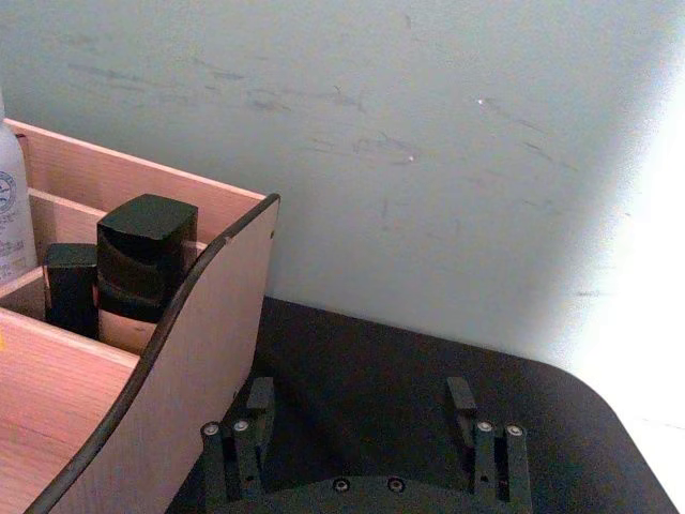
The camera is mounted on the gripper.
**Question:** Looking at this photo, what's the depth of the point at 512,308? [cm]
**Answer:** 38.1

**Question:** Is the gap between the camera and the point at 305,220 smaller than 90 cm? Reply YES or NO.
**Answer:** YES

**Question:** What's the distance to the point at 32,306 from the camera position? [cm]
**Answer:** 19.0

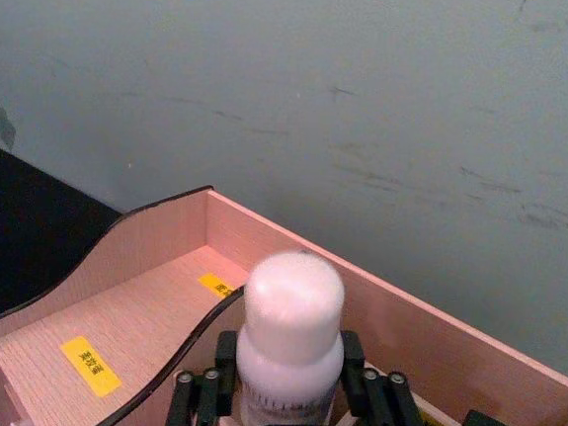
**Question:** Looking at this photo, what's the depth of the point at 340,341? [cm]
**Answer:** 14.4

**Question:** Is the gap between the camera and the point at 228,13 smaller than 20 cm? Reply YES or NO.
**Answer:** NO

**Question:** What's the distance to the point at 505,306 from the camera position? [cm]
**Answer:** 29.5

